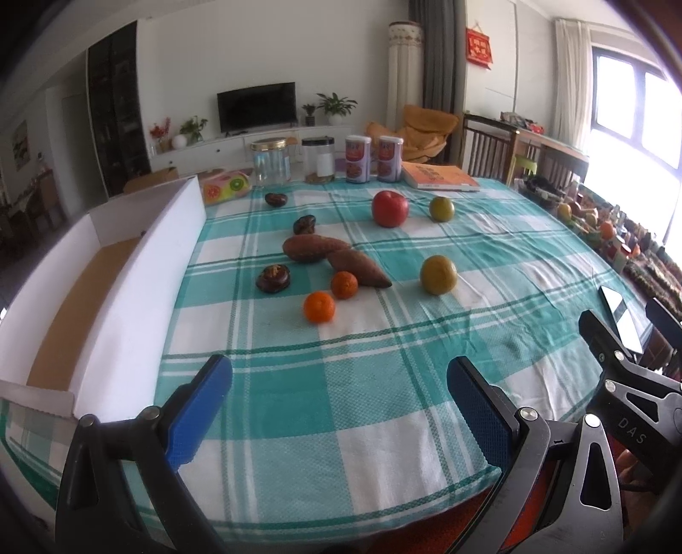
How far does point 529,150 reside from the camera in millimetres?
2075

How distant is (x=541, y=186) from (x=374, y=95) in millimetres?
2436

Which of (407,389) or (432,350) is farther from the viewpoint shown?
(432,350)

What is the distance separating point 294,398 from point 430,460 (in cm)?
13.0

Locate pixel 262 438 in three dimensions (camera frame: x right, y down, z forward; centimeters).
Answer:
(-6.2, 13.0, 18.5)

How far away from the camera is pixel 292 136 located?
246.5 centimetres

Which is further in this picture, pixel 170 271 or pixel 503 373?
pixel 170 271

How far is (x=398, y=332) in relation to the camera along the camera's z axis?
27.5cm

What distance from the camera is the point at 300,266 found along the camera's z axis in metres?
0.367

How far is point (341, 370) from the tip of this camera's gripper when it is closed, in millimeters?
119

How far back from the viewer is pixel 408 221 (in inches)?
18.72

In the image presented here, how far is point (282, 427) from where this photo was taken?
19.5 centimetres

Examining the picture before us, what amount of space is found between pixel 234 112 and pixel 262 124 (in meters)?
0.354

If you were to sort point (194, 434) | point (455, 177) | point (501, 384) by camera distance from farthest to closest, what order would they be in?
1. point (455, 177)
2. point (501, 384)
3. point (194, 434)

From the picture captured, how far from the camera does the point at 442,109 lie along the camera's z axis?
206.9 centimetres

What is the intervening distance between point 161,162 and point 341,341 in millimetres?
3148

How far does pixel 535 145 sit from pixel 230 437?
3.472 m

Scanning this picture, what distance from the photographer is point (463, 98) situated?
1.849m

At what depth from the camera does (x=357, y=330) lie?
277 millimetres

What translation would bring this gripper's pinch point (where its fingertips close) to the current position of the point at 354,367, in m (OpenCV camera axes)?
(0.016, 0.046, 0.111)

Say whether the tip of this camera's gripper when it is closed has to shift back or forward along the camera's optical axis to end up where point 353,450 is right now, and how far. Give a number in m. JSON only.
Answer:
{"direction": "forward", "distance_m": 0.049}

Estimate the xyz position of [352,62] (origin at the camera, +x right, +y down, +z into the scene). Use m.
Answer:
(0.162, -2.414, 2.154)

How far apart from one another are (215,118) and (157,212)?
8.801 ft

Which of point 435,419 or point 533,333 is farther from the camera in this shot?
point 533,333

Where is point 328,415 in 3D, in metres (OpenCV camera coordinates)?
(-0.008, 0.113, 0.204)

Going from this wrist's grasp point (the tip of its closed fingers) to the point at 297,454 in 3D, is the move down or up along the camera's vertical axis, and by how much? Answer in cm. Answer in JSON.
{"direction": "down", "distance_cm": 10.3}

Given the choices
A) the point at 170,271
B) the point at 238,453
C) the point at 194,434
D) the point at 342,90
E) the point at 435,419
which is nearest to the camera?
the point at 194,434
